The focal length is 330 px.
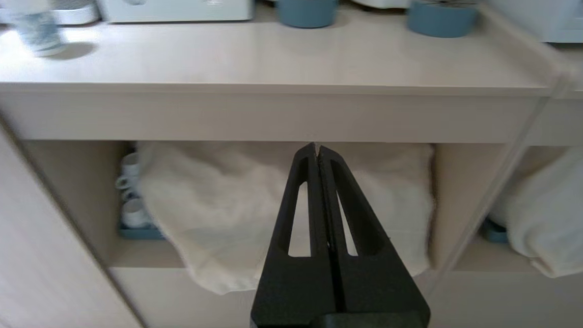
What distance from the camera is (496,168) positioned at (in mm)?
582

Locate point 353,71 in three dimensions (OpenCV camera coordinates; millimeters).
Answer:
(92, -137, 495)

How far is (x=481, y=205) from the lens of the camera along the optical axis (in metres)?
0.639

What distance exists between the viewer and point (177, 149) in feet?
2.609

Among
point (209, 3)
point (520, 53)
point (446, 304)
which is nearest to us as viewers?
point (520, 53)

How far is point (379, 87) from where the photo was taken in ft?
1.533

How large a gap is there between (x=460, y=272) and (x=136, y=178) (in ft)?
2.676

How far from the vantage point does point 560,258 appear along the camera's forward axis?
0.788 meters

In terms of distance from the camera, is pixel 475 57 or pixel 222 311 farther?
pixel 222 311

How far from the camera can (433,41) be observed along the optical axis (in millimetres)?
588

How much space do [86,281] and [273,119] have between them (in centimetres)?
66.3

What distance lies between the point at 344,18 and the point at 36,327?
121.5cm

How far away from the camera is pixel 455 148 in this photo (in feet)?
2.328

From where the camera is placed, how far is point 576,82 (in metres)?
0.458

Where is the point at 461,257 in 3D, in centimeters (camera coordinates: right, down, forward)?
(41.8, 23.2, 81.8)

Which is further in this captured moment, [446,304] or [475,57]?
[446,304]

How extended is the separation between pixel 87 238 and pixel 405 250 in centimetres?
72.0

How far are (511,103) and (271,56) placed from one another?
364 mm

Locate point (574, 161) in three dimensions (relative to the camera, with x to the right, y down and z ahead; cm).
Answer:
(58.5, -0.4, 69.0)

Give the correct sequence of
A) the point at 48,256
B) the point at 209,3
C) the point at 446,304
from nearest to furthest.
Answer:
the point at 209,3
the point at 48,256
the point at 446,304

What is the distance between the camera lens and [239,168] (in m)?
0.765

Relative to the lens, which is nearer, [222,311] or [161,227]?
[161,227]

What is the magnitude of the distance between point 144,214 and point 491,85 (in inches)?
30.09
